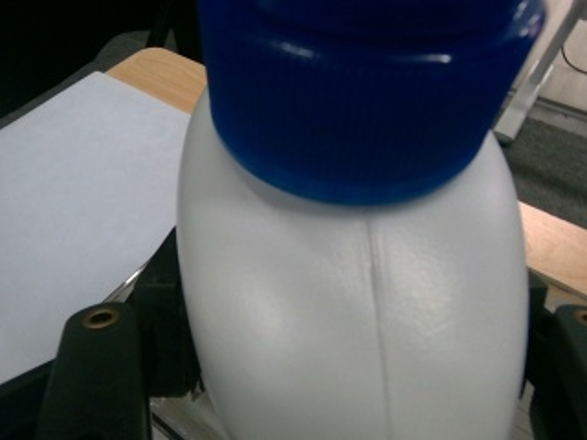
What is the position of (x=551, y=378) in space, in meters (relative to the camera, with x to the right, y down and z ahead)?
(0.045, 0.028, 0.070)

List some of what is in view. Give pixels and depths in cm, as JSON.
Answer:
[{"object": "white bottle", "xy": [354, 321], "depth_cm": 6.3}]

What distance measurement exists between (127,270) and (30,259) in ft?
0.237

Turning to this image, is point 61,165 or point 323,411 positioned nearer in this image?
point 323,411

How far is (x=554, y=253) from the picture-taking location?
0.311 meters

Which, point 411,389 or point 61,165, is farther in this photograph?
point 61,165

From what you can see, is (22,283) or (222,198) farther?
(22,283)

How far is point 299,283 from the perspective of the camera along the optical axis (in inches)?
2.59

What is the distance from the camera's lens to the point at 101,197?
12.32 inches

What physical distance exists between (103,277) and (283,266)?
0.244m

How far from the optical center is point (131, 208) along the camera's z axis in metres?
0.307

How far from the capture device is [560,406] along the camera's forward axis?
0.067 metres

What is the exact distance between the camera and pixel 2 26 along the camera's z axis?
1.055 metres

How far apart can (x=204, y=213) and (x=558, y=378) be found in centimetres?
6.7

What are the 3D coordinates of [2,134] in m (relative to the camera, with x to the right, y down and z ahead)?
(-0.263, -0.077, 0.352)

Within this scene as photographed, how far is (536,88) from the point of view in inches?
54.92

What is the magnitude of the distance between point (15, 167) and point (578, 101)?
1679 millimetres

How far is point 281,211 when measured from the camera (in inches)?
2.79
